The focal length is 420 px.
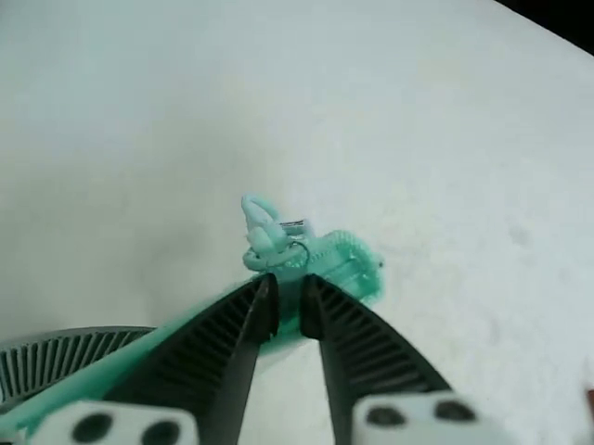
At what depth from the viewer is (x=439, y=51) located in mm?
365

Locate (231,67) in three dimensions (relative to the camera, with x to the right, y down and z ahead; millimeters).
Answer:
(-64, -135, 363)

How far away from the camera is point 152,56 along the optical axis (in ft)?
1.195

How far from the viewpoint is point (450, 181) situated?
0.341 m

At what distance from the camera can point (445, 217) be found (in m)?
0.335

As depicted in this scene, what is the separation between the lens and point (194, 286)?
1.060 ft

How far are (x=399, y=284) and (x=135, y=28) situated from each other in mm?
316

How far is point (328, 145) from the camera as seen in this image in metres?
0.348

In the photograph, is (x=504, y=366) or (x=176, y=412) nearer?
(x=176, y=412)

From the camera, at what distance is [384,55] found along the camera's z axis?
14.35 inches

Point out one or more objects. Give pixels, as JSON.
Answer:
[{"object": "pouch", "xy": [328, 256]}]

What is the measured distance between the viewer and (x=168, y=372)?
0.285ft

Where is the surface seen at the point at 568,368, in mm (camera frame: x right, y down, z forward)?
(197, 109, 313)

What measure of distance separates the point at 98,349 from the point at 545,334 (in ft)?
1.008

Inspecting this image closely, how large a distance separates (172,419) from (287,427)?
10.14 inches

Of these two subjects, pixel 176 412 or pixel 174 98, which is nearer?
pixel 176 412

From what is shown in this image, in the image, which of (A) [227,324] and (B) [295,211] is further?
(B) [295,211]

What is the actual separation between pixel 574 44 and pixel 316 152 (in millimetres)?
260
